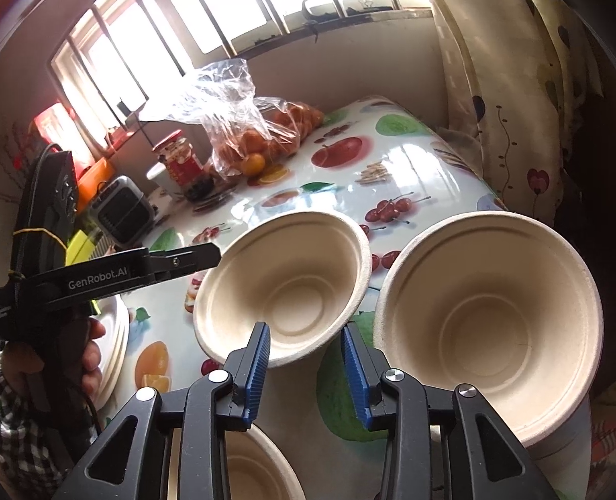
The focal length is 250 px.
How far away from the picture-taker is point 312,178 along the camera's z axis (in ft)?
1.066

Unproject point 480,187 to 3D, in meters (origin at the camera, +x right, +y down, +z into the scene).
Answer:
(0.174, -0.066, 0.200)

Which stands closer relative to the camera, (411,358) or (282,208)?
(411,358)

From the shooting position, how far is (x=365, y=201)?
0.254 meters

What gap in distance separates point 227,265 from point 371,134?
292 millimetres

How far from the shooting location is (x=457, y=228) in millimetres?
128

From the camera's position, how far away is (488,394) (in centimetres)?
9.5

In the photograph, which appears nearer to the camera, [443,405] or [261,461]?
[443,405]

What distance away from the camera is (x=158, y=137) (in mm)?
588

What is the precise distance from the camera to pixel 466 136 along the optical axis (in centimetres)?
45.7

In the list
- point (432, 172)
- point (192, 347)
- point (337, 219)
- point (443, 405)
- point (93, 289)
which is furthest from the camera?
point (432, 172)

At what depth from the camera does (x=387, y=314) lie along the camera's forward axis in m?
0.115

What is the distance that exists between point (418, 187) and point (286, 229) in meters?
0.144

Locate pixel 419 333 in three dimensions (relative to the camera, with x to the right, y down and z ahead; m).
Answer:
(0.064, 0.047, 0.125)

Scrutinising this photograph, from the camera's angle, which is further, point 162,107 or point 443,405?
point 162,107

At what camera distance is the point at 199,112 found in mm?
382

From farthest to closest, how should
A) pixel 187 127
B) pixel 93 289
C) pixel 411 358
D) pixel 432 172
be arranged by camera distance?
pixel 187 127 > pixel 432 172 > pixel 411 358 > pixel 93 289

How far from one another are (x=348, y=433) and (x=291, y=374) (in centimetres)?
6.0

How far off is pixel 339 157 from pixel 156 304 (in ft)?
1.060

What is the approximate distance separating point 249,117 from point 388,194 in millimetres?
282

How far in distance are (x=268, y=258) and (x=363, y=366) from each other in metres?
0.137

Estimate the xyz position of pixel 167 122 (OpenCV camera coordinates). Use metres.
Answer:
(-0.400, -0.375, 0.562)

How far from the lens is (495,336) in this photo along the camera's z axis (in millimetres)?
114
